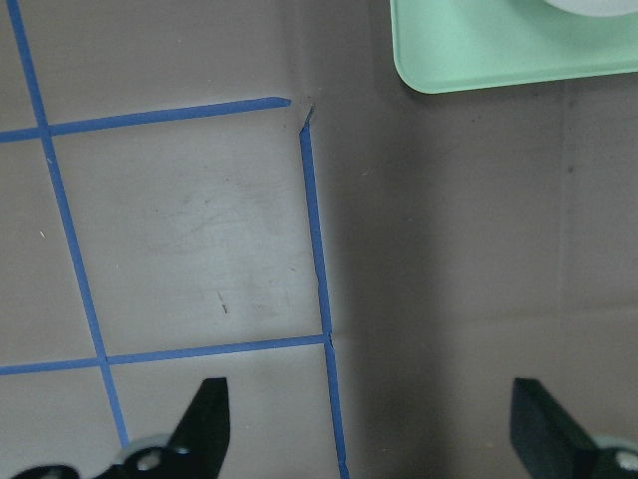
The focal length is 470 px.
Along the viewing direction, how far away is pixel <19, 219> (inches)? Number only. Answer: 18.0
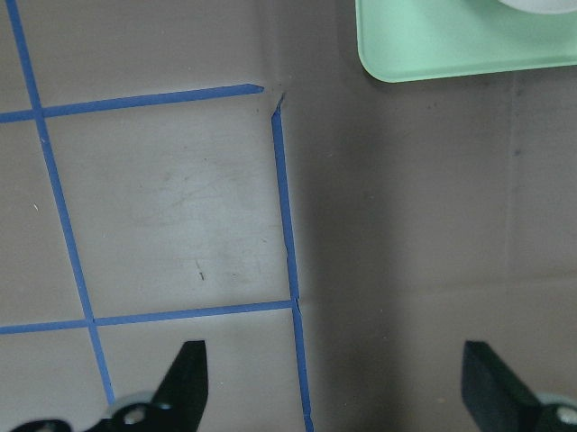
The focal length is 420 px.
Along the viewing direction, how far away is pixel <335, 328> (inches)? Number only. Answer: 19.8
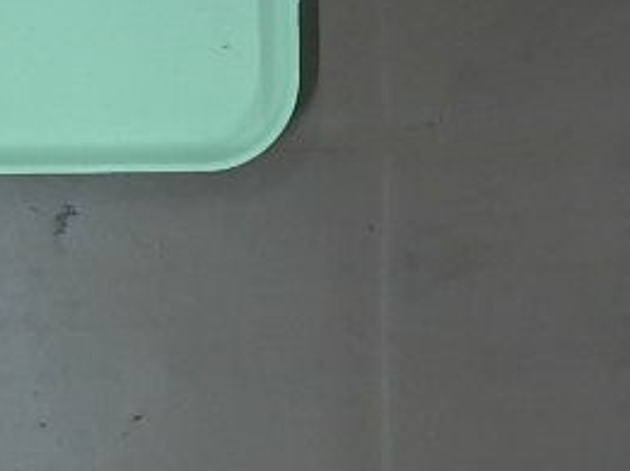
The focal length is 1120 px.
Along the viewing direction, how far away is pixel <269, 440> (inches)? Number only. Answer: 17.2
